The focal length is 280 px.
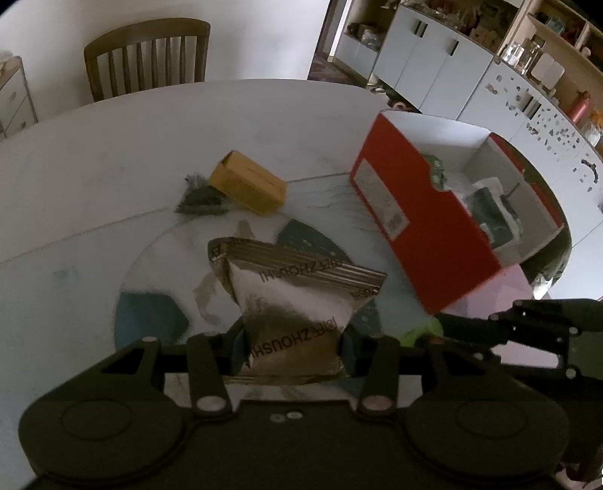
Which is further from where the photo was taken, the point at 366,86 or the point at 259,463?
the point at 366,86

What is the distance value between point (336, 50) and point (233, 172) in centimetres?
301.2

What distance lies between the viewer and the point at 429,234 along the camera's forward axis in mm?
250

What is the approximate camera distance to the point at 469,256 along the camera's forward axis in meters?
0.21

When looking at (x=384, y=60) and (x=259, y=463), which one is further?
(x=384, y=60)

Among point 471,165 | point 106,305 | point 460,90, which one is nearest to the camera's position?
point 106,305

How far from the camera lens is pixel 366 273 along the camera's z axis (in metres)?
0.14

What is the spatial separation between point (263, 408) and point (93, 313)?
22.3cm

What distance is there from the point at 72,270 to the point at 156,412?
247 millimetres

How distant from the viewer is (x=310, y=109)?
1.410ft

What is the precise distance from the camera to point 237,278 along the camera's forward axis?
131 mm

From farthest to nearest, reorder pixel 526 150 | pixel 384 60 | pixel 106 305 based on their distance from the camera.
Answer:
pixel 384 60 > pixel 526 150 > pixel 106 305

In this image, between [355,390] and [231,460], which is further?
[355,390]

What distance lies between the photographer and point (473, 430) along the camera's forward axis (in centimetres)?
4.2

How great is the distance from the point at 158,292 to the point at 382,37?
107.12 inches

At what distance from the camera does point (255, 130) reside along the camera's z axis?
1.209 feet

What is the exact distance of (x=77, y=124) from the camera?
0.31 metres

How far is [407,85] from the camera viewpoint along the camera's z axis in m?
1.85

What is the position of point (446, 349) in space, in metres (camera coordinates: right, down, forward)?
(0.052, 0.032, 0.083)

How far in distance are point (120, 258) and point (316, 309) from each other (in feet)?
0.67

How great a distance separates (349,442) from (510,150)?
19.65 inches

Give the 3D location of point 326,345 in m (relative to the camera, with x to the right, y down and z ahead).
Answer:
(0.014, 0.041, 0.128)

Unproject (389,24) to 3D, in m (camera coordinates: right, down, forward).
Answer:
(0.821, -2.054, 1.734)
